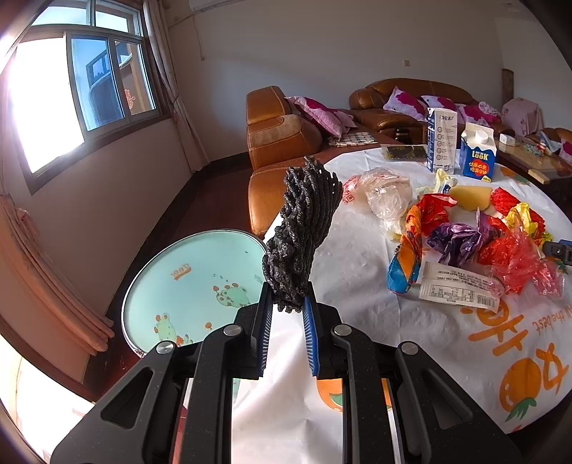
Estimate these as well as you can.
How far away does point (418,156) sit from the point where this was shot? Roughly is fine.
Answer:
40 cm.
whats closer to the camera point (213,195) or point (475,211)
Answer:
Point (475,211).
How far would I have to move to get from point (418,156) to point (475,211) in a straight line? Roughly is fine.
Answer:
21 cm.
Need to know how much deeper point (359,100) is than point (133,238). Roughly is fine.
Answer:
81 cm.
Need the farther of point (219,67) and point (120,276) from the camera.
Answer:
Point (219,67).
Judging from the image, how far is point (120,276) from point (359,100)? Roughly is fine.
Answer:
277 cm.
